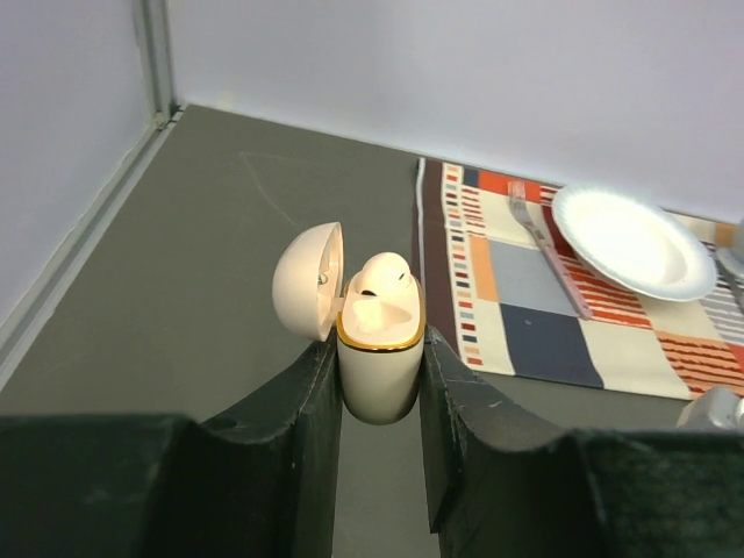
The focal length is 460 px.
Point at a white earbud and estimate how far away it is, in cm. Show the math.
Pixel: (386, 272)
Edge pixels: (359, 274), (409, 274)
Size in the image = 409 - 359 = 50 px
Physical size ≈ 1.5 cm
Distance from the camera = focal length · physical size / size in the image = 460 · 1.5 / 50 = 13.8 cm
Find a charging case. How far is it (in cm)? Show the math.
Pixel: (378, 328)
Edge pixels: (299, 235), (416, 389)
Size in the image = √((416 - 299)² + (389 - 235)²) = 193 px
Physical size ≈ 5.3 cm
Distance from the camera = focal length · physical size / size in the image = 460 · 5.3 / 193 = 12.6 cm
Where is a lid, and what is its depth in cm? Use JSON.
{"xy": [308, 273], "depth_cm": 11.4}
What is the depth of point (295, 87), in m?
0.614
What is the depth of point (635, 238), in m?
0.594
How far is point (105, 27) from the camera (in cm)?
46.0
